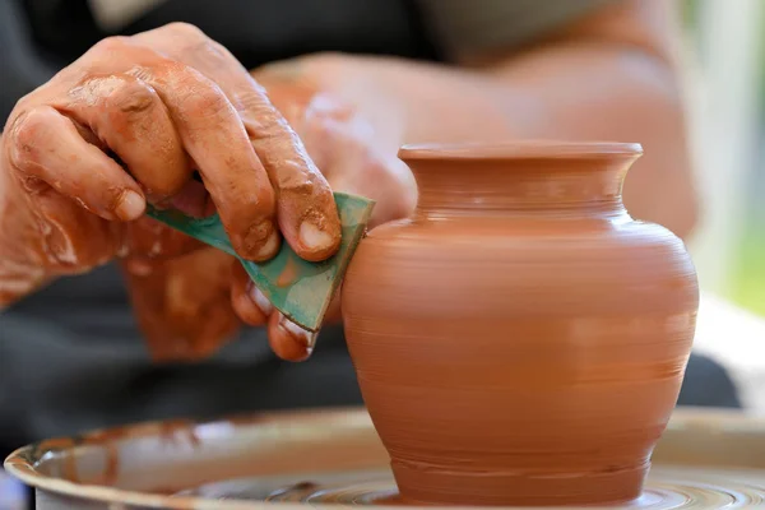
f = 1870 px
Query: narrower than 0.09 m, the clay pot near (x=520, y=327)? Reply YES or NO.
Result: NO
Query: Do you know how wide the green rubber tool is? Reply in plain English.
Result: 0.051 m wide.
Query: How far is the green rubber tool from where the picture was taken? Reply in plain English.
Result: Close to 0.737 m.
